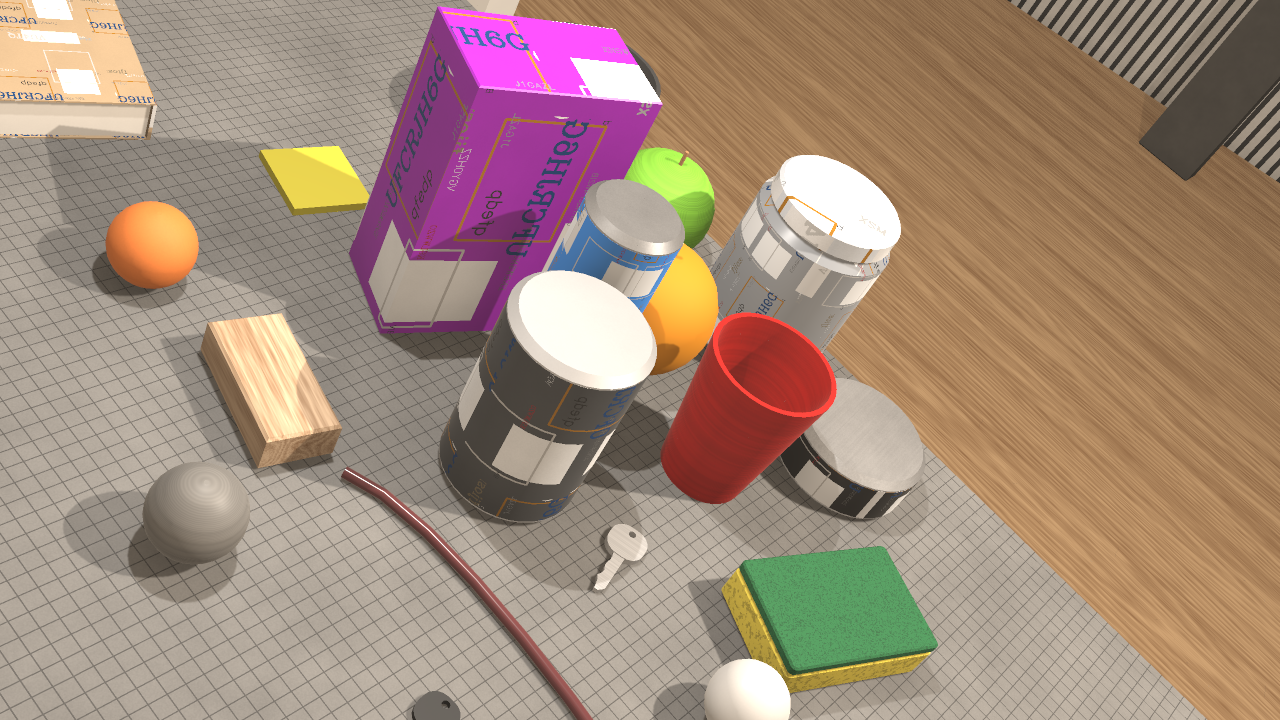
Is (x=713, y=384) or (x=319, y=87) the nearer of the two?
(x=713, y=384)

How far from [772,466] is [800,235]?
13.4cm

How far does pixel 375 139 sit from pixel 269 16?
125mm

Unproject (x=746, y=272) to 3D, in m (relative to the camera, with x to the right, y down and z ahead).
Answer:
(0.062, -0.051, 0.745)

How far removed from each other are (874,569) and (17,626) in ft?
1.336

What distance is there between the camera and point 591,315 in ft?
1.930

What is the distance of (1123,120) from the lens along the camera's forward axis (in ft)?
12.105

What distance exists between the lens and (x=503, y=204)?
642 mm

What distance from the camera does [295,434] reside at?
586 mm

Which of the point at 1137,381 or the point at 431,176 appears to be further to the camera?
the point at 1137,381

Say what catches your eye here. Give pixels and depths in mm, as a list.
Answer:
- box [493,163]: 616 mm
- can [546,395]: 567 mm

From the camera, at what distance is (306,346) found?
65.4 cm

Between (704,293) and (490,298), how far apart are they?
4.63 inches

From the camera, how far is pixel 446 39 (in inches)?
23.67

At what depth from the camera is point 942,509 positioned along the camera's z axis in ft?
2.546

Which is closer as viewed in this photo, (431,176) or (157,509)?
(157,509)

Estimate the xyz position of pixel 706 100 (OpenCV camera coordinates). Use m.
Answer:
(0.144, -0.561, 2.763)

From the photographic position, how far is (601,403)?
0.572 meters
